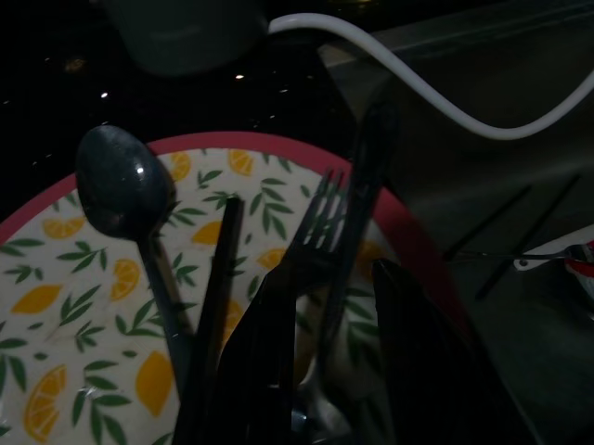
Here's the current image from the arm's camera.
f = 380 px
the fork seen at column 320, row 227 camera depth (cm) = 16.3
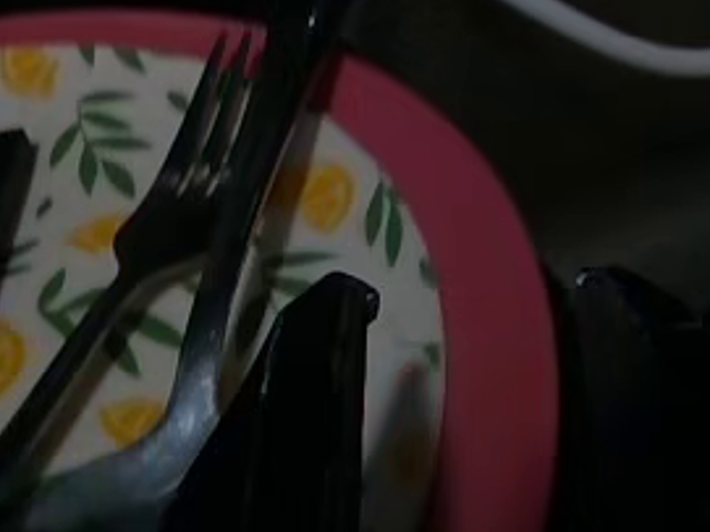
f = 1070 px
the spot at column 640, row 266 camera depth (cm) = 47.4
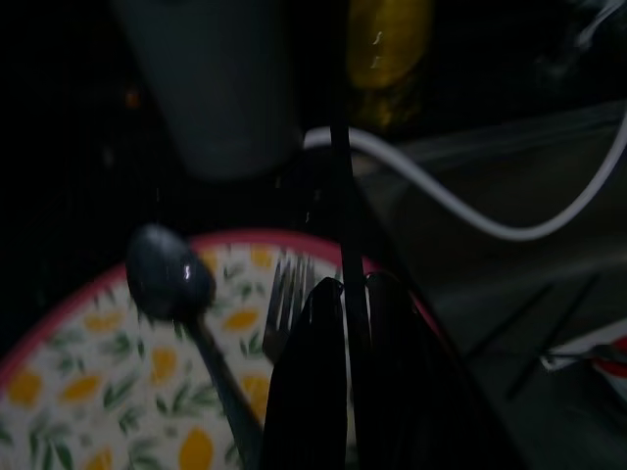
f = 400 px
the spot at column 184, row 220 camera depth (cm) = 28.5
